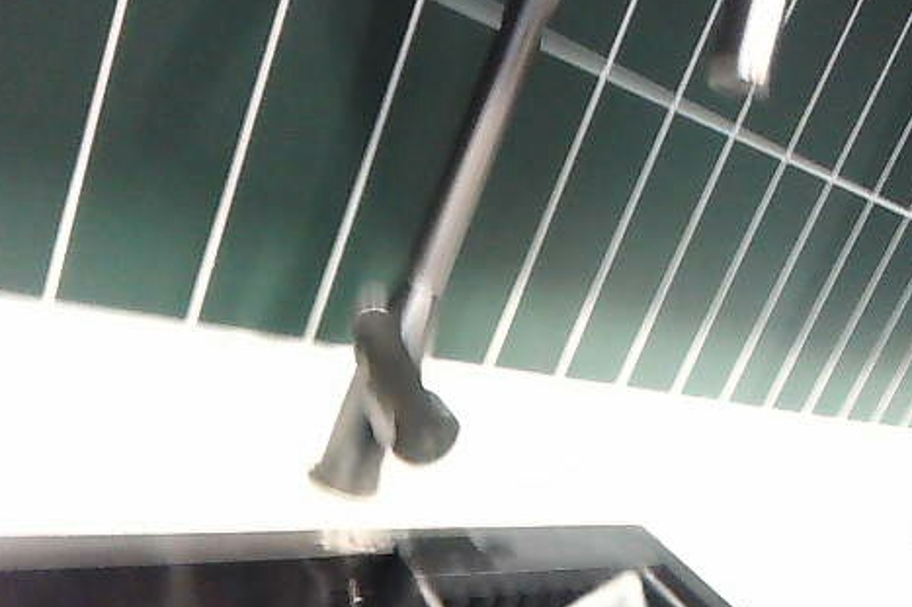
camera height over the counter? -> 10.5 inches
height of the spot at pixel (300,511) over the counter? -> 0.0 inches
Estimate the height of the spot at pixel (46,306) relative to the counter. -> 2.3 inches
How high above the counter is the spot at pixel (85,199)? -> 4.8 inches
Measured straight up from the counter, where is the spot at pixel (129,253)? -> 3.8 inches
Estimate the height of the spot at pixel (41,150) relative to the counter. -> 5.6 inches
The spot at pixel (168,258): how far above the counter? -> 3.9 inches
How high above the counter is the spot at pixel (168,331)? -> 2.1 inches
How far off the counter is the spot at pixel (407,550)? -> 0.0 inches
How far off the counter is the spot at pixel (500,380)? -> 2.0 inches
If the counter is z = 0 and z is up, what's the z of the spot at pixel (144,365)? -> 1.4 inches
